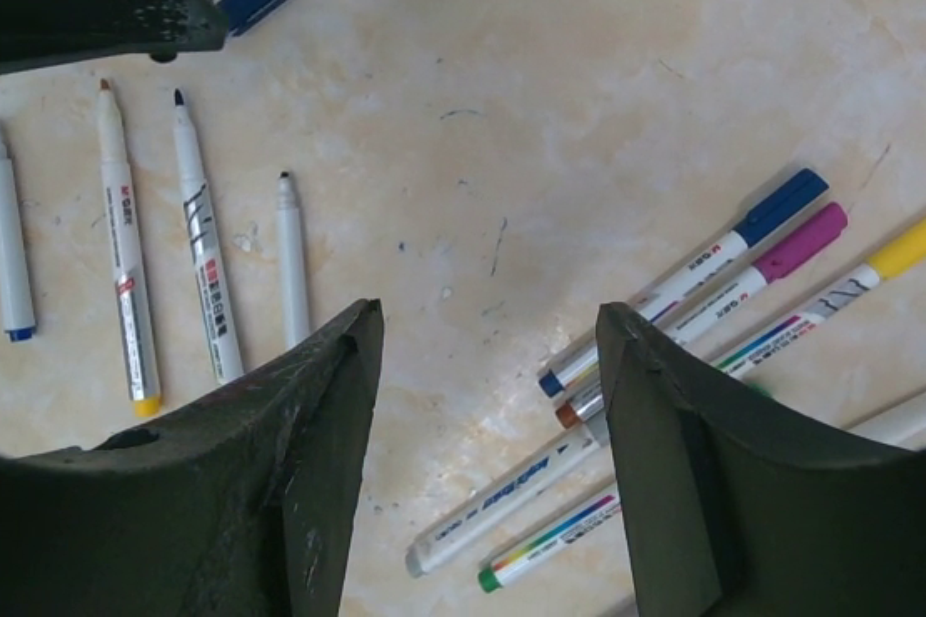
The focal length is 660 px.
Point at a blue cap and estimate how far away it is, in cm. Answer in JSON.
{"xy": [806, 184], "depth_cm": 26.0}
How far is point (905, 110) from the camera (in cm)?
27.1
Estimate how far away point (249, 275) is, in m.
0.263
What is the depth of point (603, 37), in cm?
26.5
